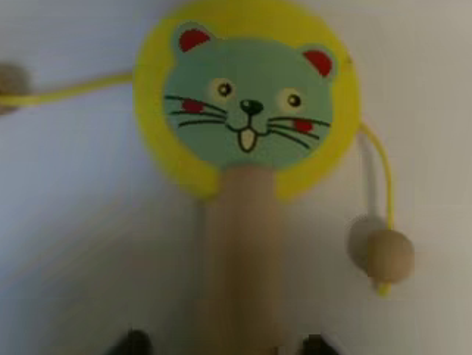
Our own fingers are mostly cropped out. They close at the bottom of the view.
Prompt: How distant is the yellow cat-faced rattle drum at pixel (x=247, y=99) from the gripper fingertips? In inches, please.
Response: It measures 1.9 inches.

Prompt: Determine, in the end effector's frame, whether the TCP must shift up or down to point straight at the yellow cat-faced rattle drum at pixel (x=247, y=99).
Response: It's up in the gripper's frame.

